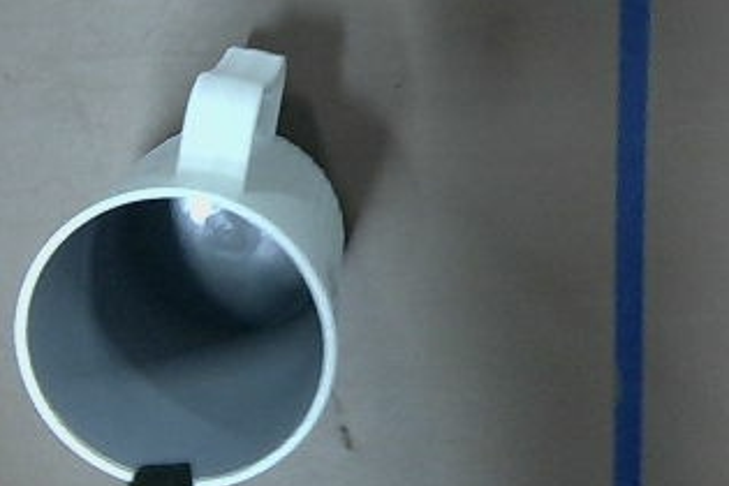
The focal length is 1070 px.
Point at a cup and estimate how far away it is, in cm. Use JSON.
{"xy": [177, 329], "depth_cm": 33.5}
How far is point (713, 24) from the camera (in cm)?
33.6
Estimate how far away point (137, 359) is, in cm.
31.2
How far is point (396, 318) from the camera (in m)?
0.359
